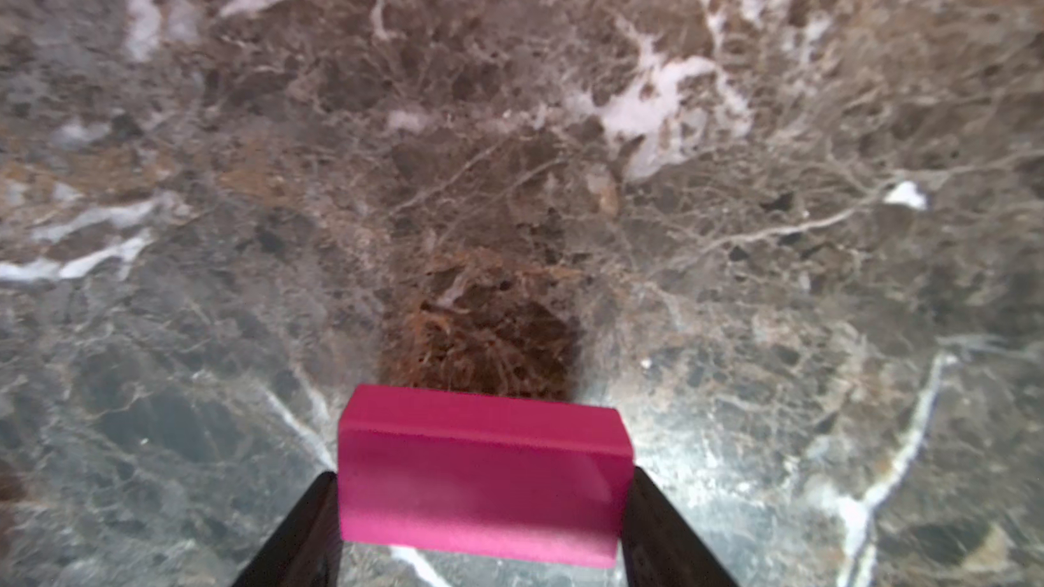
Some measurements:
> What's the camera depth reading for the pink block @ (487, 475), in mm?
87
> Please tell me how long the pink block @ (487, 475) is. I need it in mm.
59
